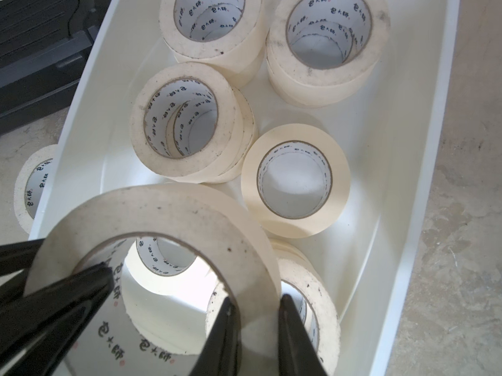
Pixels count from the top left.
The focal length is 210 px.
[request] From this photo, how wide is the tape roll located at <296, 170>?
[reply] 11.4 cm
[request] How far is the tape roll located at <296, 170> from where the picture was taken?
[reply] 26.3 cm
